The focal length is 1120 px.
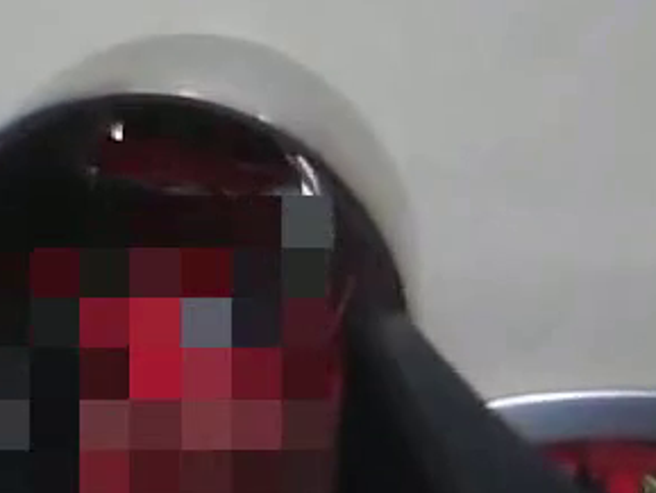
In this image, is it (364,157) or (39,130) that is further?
(364,157)

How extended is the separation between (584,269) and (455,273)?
2.4cm

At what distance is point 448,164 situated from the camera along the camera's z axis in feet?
0.719

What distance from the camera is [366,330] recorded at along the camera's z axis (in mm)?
114

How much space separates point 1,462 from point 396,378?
0.036m

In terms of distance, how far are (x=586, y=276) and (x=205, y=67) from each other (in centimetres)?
8.3

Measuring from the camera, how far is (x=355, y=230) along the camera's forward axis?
0.476 ft

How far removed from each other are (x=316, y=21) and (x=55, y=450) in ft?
0.414

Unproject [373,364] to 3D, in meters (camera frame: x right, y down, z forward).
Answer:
(0.004, 0.011, 0.106)

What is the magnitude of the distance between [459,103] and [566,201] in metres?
0.027

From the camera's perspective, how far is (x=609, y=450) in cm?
20.4

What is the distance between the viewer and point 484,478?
89mm

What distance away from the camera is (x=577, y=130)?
218 mm

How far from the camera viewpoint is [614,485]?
20.9 centimetres

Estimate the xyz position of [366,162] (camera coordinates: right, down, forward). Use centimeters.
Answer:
(0.8, -1.6, 21.9)

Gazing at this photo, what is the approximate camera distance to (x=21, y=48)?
21.3cm

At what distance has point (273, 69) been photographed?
0.214 m

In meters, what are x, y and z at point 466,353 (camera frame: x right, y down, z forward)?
(0.027, 0.020, 0.227)

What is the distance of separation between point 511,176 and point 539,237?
1.3cm
